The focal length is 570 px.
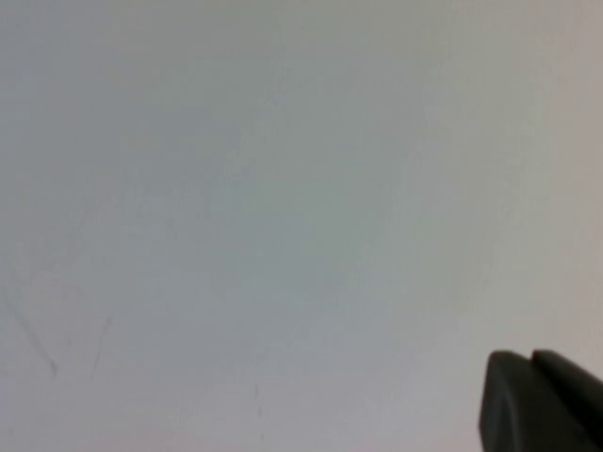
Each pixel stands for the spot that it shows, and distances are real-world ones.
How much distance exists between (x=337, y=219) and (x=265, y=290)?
0.07 m

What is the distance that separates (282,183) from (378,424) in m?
0.20

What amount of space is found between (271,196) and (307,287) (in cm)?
7.3

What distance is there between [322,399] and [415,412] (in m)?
0.07

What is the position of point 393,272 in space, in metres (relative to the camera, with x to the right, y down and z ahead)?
(0.069, 0.025, 0.422)

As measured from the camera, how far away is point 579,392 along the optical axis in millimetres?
95

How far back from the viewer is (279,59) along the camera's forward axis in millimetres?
393

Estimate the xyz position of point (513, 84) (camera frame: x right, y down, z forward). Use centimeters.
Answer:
(14.8, -10.7, 40.0)

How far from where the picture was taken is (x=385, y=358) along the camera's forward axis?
43.1 cm

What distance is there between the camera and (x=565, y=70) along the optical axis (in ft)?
1.31

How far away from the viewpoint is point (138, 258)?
41.8 centimetres

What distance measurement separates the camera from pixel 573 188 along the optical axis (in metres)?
0.41

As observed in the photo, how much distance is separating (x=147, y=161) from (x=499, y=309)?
0.28 meters

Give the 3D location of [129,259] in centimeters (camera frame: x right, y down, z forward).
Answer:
(-12.4, 1.5, 41.7)

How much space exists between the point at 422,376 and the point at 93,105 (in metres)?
0.31

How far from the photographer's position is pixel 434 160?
1.340 feet

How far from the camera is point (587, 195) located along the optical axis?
0.42 m

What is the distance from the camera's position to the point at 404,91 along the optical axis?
0.40 m
